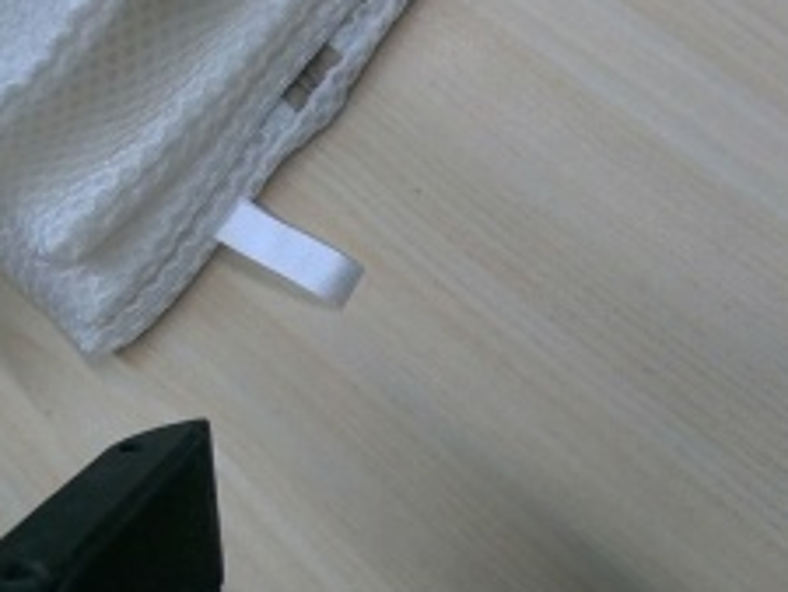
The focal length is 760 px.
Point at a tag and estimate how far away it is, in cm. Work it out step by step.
Location: (292, 257)
Edges: (228, 218), (353, 290)
Size in the image = sqrt((353 - 228)^2 + (290 - 218)^2) = 144 px
Actual size ≈ 3.3 cm
Distance = focal length * actual size / size in the image = 760 * 3.3 / 144 = 17.4 cm
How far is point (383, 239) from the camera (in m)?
0.17
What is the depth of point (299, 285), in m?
0.17
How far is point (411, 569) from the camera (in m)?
0.16
